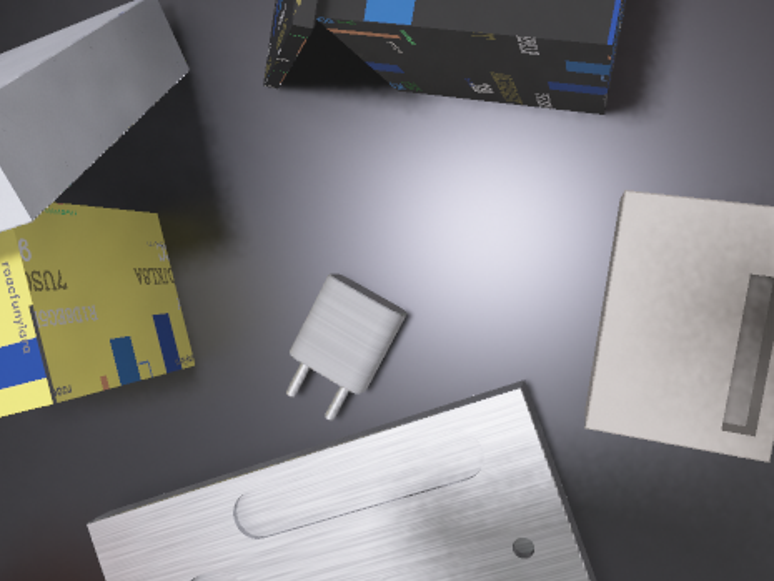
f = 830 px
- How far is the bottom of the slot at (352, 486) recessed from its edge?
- Approx. 0.4cm.
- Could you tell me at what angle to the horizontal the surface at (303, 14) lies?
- Approx. 25°.
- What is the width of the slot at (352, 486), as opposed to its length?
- Approx. 2.0cm.
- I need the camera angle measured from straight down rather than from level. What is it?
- Approx. 14°.
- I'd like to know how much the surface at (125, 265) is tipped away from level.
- Approx. 90°.
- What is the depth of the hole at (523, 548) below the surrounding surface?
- Approx. 0.6cm.
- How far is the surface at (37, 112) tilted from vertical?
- Approx. 0°.
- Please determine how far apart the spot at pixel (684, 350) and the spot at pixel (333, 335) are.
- Approx. 12.9cm.
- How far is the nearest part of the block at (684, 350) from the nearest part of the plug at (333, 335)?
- Approx. 7.4cm.
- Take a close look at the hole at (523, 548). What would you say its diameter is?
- Approx. 0.8cm.
